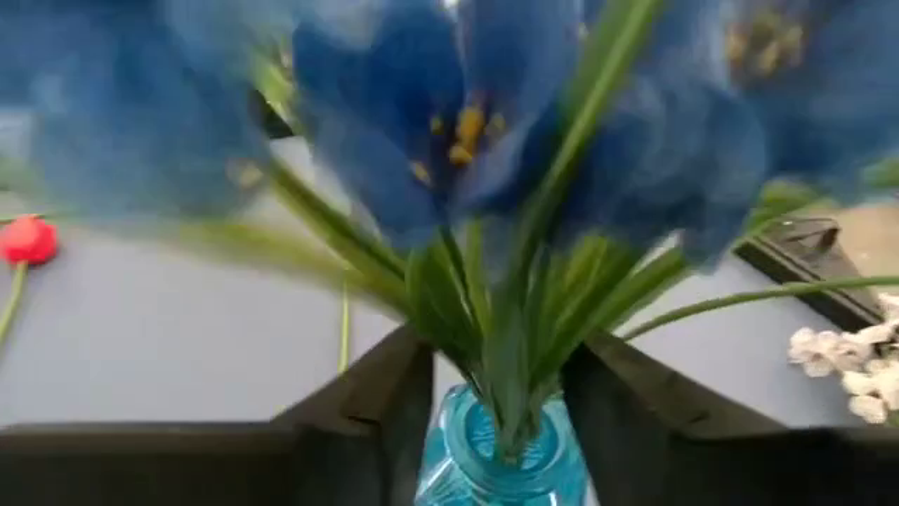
<question>Were both items moved onto the same ray from the camera without changing their distances, which would be the occluder, the thin stem at pixel (794, 288) or the blue vase at pixel (464, 478)?</question>
<answer>The blue vase.</answer>
<question>As the wrist camera sees it, which direction, right or left, takes the gripper away from contact with the thin stem at pixel (794, 288)?</question>
<answer>Left.</answer>
<question>Consider two claims. First: the thin stem at pixel (794, 288) is farther from the lens than the blue vase at pixel (464, 478). Second: the blue vase at pixel (464, 478) is farther from the lens than the thin stem at pixel (794, 288). Which one is wrong, the second claim or the first claim?</question>
<answer>The second claim.</answer>
<question>A vertical line starts at the photo's centre and slides sideways. To cross the thin stem at pixel (794, 288) before reaching a side edge, which way should it slide, right or left?</question>
<answer>Right.</answer>
